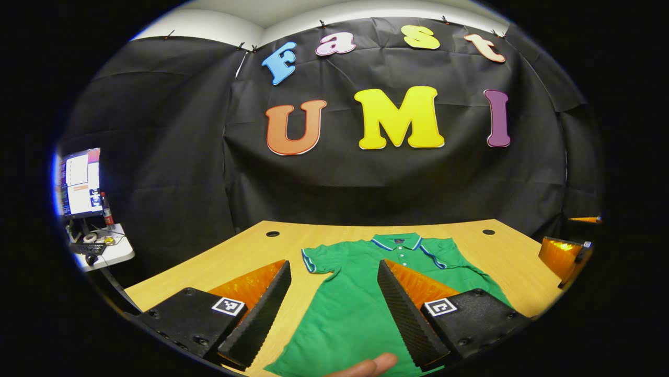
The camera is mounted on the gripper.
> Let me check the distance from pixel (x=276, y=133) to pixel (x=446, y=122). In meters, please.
Roughly 0.692 metres
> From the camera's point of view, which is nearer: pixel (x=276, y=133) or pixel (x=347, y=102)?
Pixel (x=347, y=102)
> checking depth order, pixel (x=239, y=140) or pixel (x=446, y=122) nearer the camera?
Pixel (x=446, y=122)
